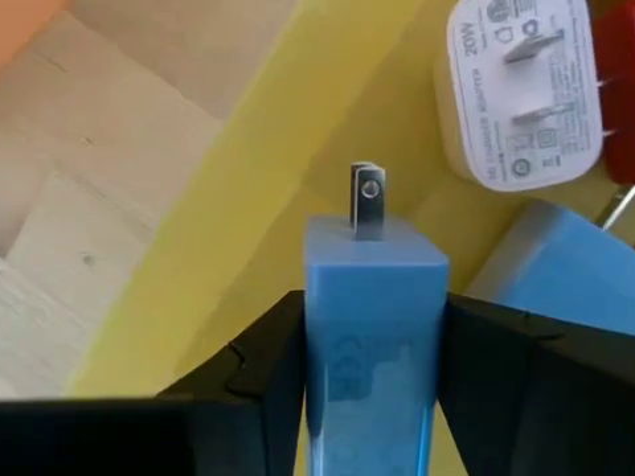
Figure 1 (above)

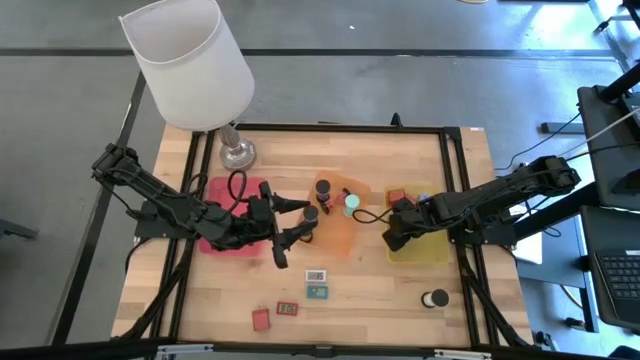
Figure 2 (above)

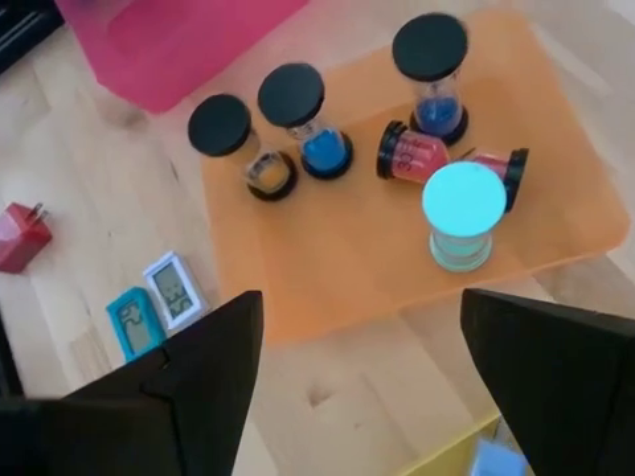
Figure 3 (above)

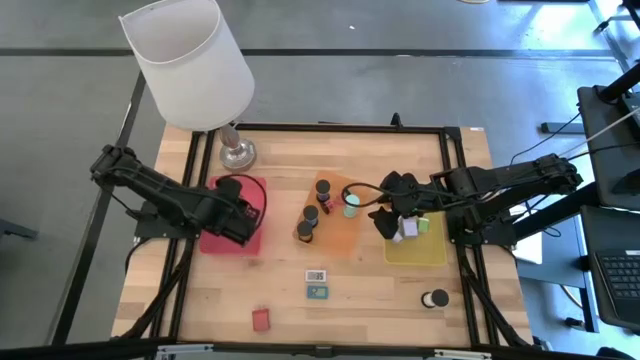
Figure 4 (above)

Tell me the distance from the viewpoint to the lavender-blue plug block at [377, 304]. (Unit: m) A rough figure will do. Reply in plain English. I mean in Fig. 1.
Estimated at 0.08 m.

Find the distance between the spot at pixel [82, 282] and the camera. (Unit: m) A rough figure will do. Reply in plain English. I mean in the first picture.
Looks like 0.17 m.

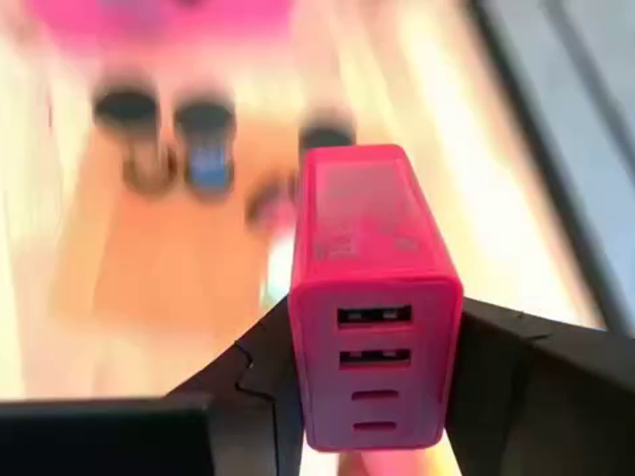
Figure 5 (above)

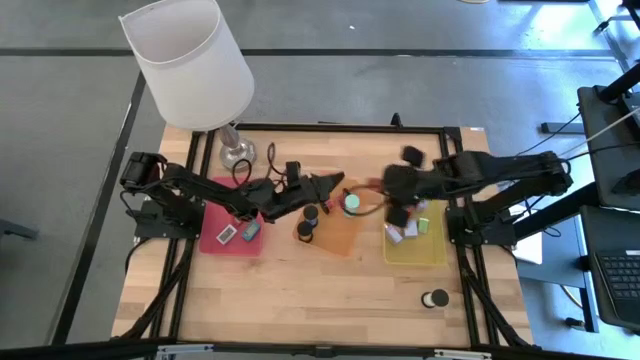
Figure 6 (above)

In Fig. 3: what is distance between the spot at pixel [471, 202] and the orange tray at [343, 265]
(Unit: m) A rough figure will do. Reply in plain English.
0.14 m

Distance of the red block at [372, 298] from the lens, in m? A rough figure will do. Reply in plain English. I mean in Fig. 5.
Somewhere near 0.07 m.

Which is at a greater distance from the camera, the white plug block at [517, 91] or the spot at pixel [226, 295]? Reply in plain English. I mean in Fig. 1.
The spot at pixel [226, 295] is the more distant one.

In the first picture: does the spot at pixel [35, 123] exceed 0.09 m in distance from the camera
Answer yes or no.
Yes

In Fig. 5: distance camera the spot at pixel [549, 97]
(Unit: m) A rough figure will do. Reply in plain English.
Somewhere near 1.70 m.

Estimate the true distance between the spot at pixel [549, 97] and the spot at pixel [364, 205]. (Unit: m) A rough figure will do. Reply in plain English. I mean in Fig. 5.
About 1.94 m.

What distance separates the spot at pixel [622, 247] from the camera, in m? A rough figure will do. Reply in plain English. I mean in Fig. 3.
The spot at pixel [622, 247] sits about 0.29 m away.

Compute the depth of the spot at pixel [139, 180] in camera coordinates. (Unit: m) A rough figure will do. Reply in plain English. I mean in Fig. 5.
0.38 m or so.

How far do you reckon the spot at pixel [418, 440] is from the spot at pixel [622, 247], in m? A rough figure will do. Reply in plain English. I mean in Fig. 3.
About 0.19 m.

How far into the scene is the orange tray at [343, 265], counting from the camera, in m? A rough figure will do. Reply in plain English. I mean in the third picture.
The depth is 0.35 m.

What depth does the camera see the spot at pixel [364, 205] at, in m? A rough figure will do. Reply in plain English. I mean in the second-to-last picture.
Roughly 0.09 m.

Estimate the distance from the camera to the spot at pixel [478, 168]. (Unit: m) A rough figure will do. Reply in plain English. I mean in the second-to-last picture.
It's 0.48 m away.

